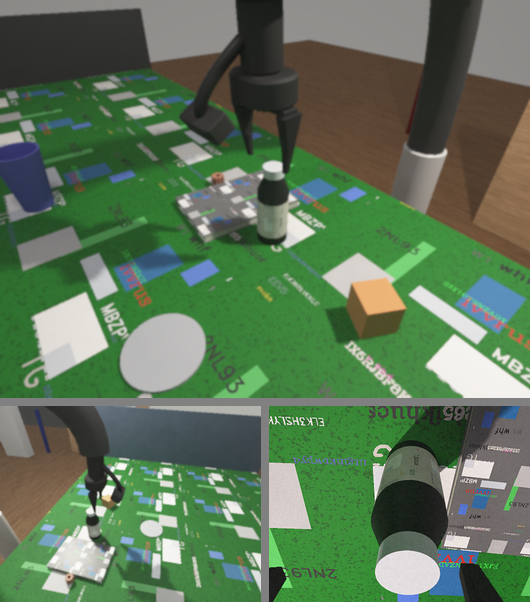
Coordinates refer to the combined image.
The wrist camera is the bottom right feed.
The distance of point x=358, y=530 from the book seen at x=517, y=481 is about 0.165 meters.
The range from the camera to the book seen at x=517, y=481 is 0.200 meters.
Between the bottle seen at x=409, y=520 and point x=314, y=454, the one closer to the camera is the bottle seen at x=409, y=520.
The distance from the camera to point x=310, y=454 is 0.214 meters.
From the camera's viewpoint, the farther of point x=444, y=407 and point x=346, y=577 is point x=346, y=577.
